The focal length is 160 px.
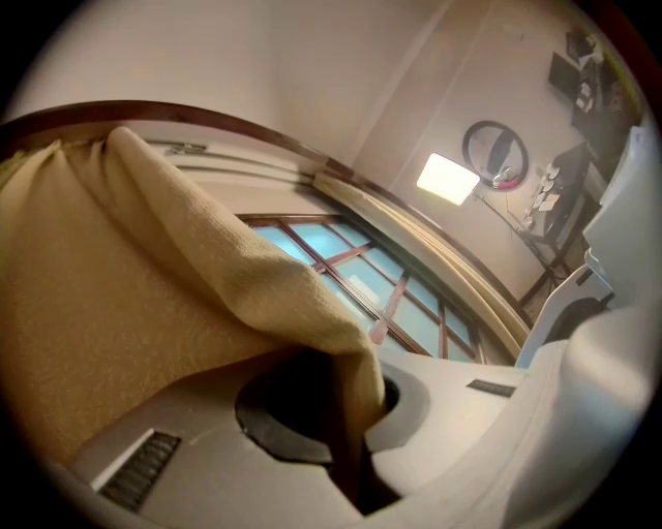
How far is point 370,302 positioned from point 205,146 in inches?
36.38

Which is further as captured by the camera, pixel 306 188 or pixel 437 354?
pixel 306 188

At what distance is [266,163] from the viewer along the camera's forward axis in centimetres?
76.7

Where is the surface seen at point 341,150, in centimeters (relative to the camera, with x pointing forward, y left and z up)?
(150.9, -14.2, 124.4)

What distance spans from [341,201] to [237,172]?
25.70 inches

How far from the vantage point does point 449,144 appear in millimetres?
1176

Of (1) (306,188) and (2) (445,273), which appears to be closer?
(2) (445,273)

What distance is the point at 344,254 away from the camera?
65.7 cm

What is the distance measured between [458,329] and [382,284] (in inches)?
21.05

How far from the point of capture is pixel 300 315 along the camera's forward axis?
2.58 inches

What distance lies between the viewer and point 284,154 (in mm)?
805

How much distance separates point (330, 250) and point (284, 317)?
22.38 inches

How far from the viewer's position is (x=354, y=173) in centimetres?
99.1

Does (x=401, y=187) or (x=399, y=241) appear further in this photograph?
(x=401, y=187)

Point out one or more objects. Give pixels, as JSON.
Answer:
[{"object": "window", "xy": [356, 281]}]

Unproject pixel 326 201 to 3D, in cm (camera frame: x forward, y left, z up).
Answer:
(116.3, 2.1, 46.9)

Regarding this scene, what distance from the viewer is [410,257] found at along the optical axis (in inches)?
34.56

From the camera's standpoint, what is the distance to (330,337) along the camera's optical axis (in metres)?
0.064
